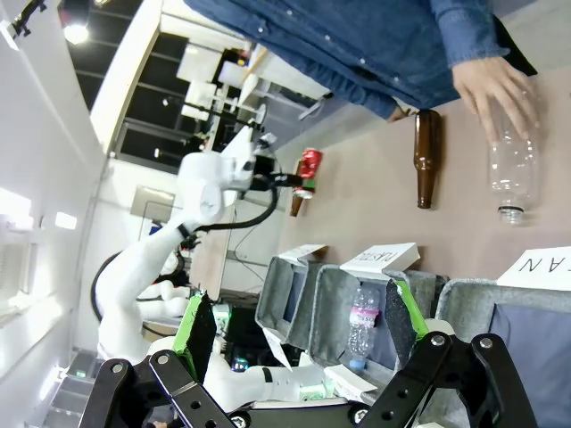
[INFO] distance from camera to the surface at (395, 172): 24.2 inches
[INFO] nearer of the surface at (332, 53) and the surface at (364, 281): the surface at (332, 53)
[INFO] est. distance the surface at (304, 244) to the surface at (412, 182): 15.8 inches
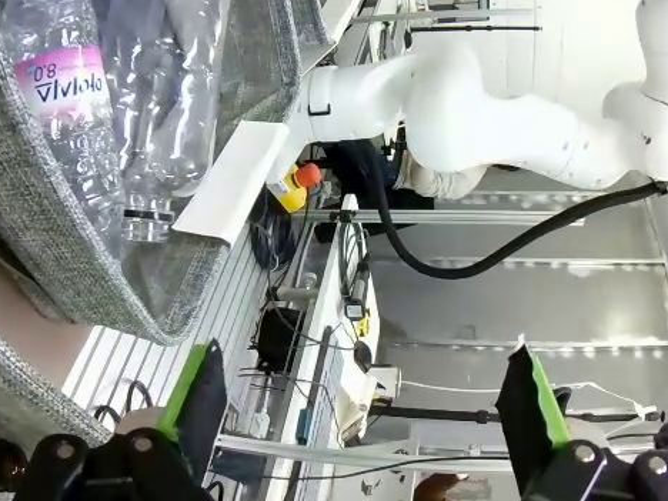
[INFO] distance from camera to the surface at (62, 470): 3.4 inches
[INFO] nearer of the surface at (518, 390) and the surface at (450, 124): the surface at (518, 390)
[INFO] est. distance the surface at (450, 124) to the surface at (33, 491): 24.5 inches
